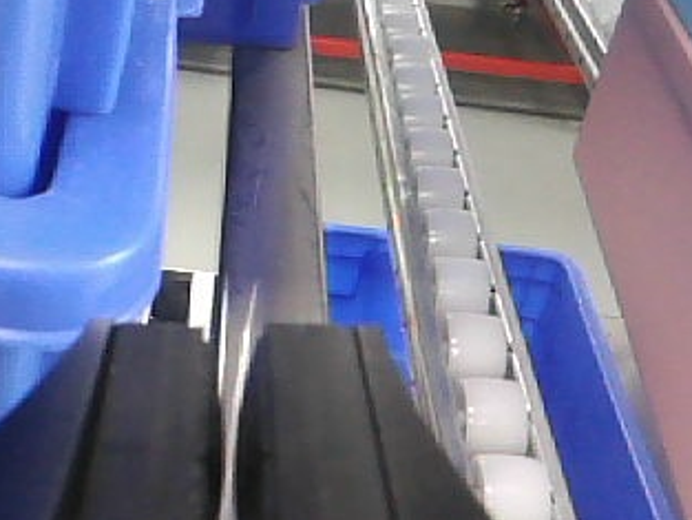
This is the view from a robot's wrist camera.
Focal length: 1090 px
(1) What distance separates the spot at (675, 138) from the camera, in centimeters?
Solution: 40.4
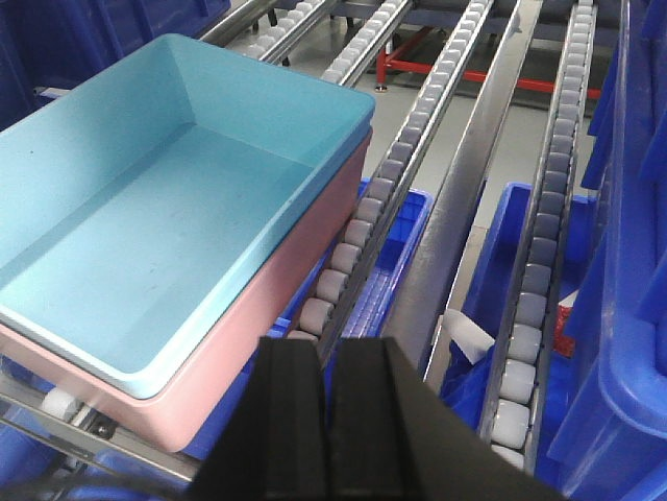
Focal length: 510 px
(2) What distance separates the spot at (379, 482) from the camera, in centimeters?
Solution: 7.3
